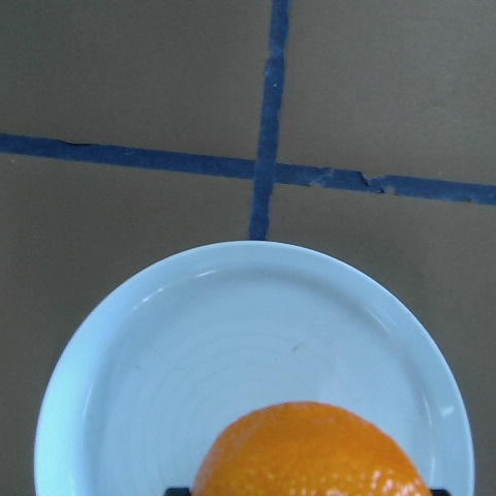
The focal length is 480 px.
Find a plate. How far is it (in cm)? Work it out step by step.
Pixel: (225, 330)
Opposite edges: (55, 368), (448, 368)
Apparent span = 448 − 55 = 393 px
Physical span ≈ 17.4 cm
Distance from the camera = focal length × physical span ÷ apparent span = 480 × 17.4 ÷ 393 = 21.3 cm
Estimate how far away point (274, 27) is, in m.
0.240
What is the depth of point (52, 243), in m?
0.236
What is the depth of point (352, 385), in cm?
21.9
